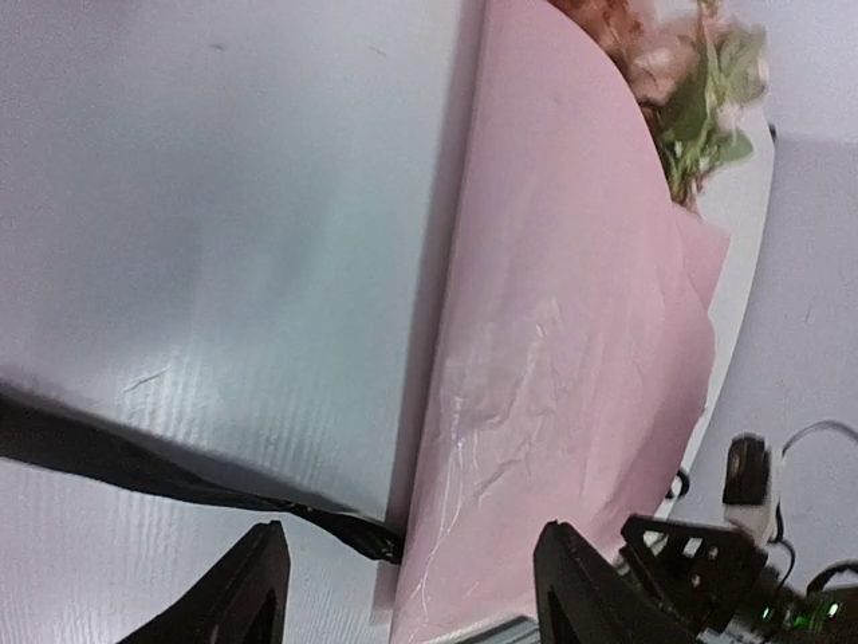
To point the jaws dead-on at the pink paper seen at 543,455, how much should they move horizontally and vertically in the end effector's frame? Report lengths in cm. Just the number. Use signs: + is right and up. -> [7.3, -9.6]
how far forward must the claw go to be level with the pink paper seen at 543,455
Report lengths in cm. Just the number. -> 13.0
